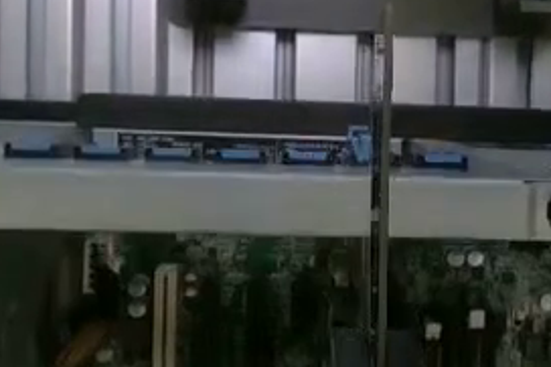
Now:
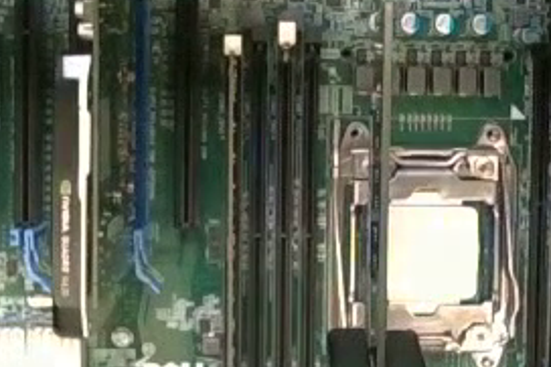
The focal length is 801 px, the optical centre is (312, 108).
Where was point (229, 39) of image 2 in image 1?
[431, 326]
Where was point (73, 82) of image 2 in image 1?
out of view
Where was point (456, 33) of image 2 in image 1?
out of view
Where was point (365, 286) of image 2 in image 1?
out of view
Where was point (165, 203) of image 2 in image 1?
out of view
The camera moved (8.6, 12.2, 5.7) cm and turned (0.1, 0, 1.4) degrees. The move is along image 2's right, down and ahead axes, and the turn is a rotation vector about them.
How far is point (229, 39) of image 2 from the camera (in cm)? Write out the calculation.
Same point in image 1: (431, 326)
Lens distortion: small
With the camera's turn undone = (431, 326) rotated by (-0.1, 0, -1.4) degrees = (436, 325)
Disparity in y = 325 − 39 = 286 px
Pixels from centre = 325 − 108 = 217 px
Depth = (focal length × move down − pixels from centre × move ahead) / disparity = (801 × 12.2 − 217 × 5.7) / 286 = (9772.2 − 1236.9) / 286 = 8535.3 / 286 = 29.8 cm
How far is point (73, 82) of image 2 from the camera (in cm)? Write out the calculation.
Same point in image 1: out of view, so can't triangulate
Depth by eye ≈ 24.7 cm
